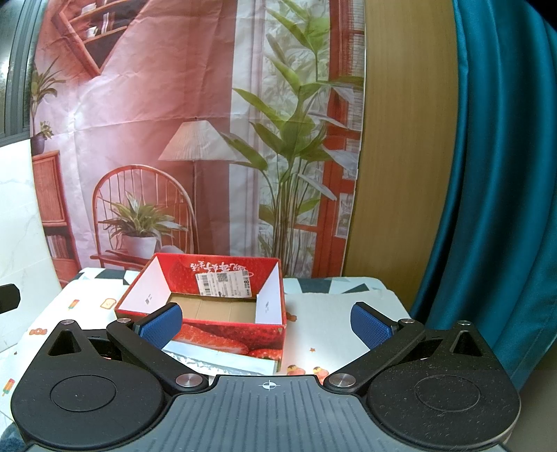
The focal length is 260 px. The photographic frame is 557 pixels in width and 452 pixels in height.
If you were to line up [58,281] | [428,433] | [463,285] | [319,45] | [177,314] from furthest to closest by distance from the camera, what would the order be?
[58,281]
[319,45]
[463,285]
[177,314]
[428,433]

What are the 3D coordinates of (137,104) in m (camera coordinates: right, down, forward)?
(-0.426, -0.454, 0.686)

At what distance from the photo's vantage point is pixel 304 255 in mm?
915

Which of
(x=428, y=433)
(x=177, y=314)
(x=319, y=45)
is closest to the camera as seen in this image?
(x=428, y=433)

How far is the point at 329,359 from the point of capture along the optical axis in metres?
0.508

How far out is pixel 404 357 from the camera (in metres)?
0.067

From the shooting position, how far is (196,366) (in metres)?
0.350

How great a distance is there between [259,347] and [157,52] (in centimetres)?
88.4

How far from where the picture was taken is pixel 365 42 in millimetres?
595

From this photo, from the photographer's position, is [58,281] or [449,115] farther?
[58,281]

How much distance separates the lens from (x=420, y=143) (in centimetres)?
71.4

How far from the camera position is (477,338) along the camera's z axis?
0.208 ft

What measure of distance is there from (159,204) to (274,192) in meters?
0.395

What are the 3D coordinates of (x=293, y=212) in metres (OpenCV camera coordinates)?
(0.085, -0.100, 0.853)

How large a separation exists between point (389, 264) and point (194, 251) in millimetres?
725

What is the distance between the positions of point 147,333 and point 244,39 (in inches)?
32.83

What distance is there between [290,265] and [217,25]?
86.6 centimetres

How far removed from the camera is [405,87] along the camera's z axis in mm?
639

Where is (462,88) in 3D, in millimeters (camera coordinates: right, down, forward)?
(529, -420, 460)

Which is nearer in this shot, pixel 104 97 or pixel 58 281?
pixel 104 97

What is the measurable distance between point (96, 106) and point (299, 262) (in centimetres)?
93.8

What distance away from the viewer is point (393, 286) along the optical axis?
946 mm
